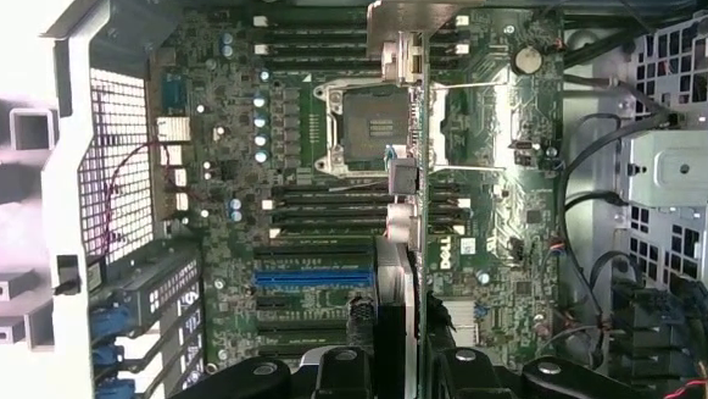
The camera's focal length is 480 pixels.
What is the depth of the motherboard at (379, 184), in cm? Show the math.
Real size ≈ 29.9 cm
Endpoints: (164, 185), (554, 184)
Size in pixels = sqrt((554 - 164)^2 + (185 - 184)^2) = 390 px
Depth = focal length * real size / size in pixels = 480 * 29.9 / 390 = 36.8 cm
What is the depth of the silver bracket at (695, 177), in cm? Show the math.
Real size ≈ 4.8 cm
Endpoints: (695, 131), (695, 205)
Size in pixels = 205 - 131 = 74 px
Depth = focal length * real size / size in pixels = 480 * 4.8 / 74 = 31.1 cm
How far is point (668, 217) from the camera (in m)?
0.346
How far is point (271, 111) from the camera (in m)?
0.366
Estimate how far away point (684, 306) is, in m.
0.305
